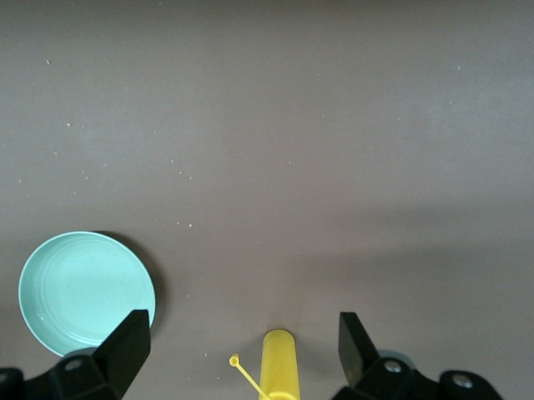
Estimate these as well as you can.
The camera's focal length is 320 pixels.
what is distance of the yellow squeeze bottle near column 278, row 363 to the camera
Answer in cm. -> 40.3
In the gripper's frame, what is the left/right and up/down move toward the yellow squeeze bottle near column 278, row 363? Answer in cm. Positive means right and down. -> [2.4, 17.1]
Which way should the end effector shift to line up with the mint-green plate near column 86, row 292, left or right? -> left
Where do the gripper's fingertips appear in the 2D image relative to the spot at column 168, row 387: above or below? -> above
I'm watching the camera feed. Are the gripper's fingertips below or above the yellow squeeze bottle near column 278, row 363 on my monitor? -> above
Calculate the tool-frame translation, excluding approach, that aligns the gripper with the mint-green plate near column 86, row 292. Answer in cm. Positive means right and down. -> [-26.1, 11.3]
